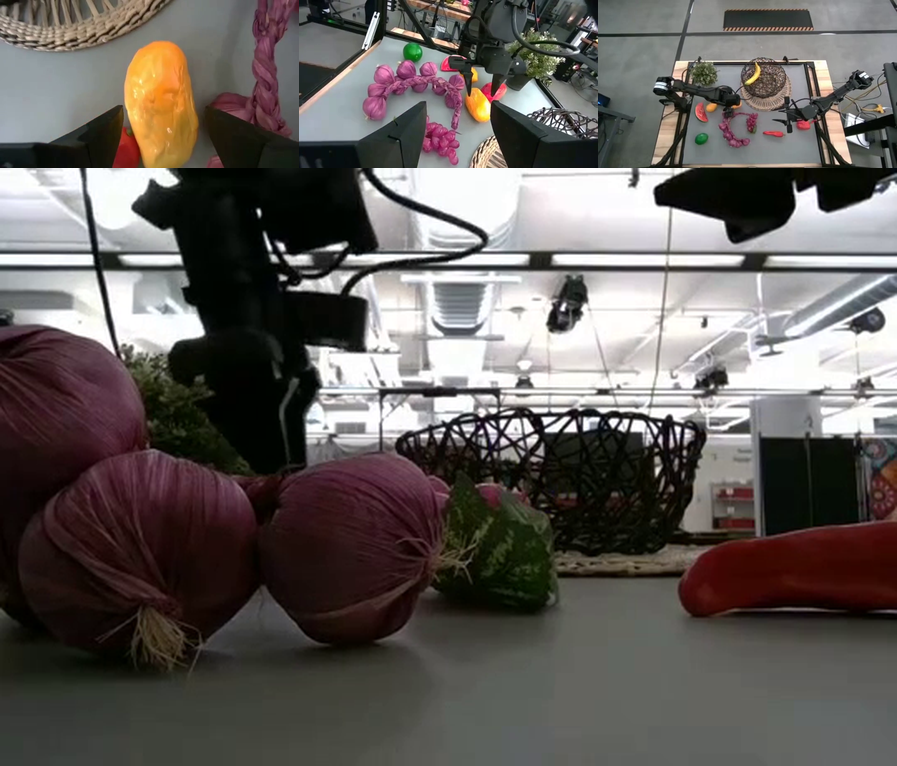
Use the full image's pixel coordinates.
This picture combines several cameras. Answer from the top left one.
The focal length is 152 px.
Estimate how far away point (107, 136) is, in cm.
7.6
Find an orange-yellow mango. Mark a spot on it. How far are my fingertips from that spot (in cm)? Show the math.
Where the fingertips would meet: at (164, 112), depth: about 11.0 cm
Orange-yellow mango: at (160, 102), depth: about 11.5 cm
Ahead = object depth - fingertip depth = 11.5 - 11.0 = 0.5 cm
Right of the fingertips: about -0.2 cm
Down from the fingertips: about -0.6 cm
Distance = sqrt(ahead^2 + right^2 + down^2) = sqrt(0.5^2 + (-0.2)^2 + (-0.6)^2) = 0.8 cm
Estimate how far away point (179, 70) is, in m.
0.115
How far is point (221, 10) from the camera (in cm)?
14.8
